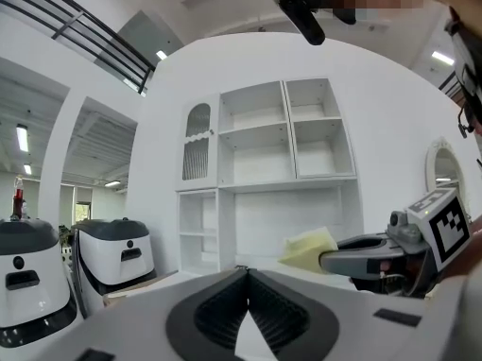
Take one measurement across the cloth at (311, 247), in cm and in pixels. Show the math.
Actual size ≈ 6.0 cm
Edges: (285, 241), (327, 251)
Size in pixels = √((327 - 285)² + (251 - 241)²) = 43 px
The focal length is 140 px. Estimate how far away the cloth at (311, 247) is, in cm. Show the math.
Distance from the camera = focal length × actual size / size in pixels = 140 × 6.0 / 43 = 19.5 cm
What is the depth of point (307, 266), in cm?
18.5
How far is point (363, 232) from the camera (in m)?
0.527
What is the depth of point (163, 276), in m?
0.849
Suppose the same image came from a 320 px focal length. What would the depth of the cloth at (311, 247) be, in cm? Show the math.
Distance from the camera = focal length × actual size / size in pixels = 320 × 6.0 / 43 = 44.7 cm
